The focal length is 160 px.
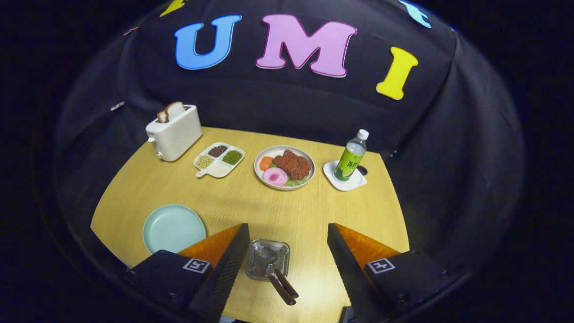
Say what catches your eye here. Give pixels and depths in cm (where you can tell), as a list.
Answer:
- wire cutlery holder (256, 263)
- table (228, 198): 44.3 cm
- pale green plate (173, 227): 32.6 cm
- green bottle (351, 157): 42.2 cm

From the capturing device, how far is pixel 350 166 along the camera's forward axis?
0.443 m

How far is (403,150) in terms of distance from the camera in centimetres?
71.5

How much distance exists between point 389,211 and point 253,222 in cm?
42.5

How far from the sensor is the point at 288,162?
54.1 cm

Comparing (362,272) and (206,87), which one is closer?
(362,272)

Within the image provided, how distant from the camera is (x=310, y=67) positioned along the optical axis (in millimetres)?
506

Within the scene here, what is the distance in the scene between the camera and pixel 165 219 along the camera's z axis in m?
0.335

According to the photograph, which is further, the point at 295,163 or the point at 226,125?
the point at 226,125

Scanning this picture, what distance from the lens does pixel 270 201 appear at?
45.1cm

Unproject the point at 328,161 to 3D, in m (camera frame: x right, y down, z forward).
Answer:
(0.162, 0.001, 0.614)

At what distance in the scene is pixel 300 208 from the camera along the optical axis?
0.440 meters

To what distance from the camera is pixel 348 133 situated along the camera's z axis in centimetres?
71.2

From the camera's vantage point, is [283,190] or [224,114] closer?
[283,190]

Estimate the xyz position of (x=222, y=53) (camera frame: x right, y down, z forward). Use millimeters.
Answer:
(-265, -505, 472)

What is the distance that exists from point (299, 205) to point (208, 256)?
1.273 ft

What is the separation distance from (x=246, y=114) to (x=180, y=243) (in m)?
0.636

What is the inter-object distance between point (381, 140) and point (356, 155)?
42.4 centimetres
